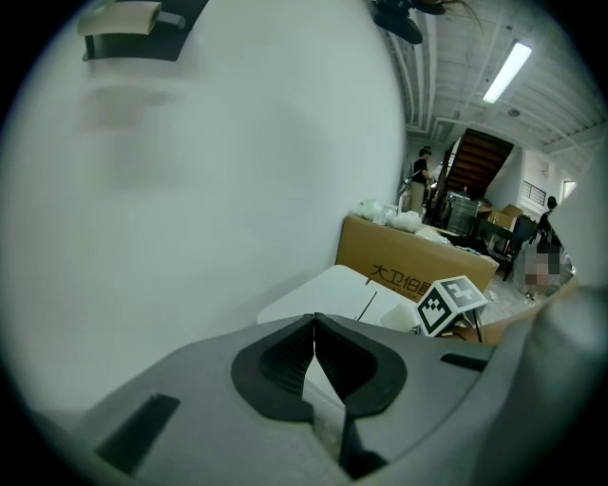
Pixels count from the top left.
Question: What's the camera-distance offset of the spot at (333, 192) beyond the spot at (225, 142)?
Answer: 39.2 cm

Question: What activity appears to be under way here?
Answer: Possibly gripper testing or demonstration recording, though it's unclear.

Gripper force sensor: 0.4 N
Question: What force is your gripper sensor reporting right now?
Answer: My gripper force sensor is reading 0.4 N.

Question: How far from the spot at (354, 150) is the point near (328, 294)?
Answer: 73.0 cm

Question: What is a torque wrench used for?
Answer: It is used to tighten a nut or bolt to a specific torque.

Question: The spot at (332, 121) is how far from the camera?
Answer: 44.6 cm

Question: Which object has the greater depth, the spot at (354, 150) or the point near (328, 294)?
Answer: The spot at (354, 150)

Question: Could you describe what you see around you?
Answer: My gripper is in front of a white surface, with a large pale wall to the left and a cube bearing black-and-white patterns to the right. Behind that is a big cardboard box with Chinese characters on it and white plastic on top. Further back is a cluttered indoor space with a staircase, a long ceiling light and people.

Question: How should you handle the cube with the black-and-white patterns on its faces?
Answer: Grip it gently and squarely so the printed patterns don't get scratched, bent or smudged.

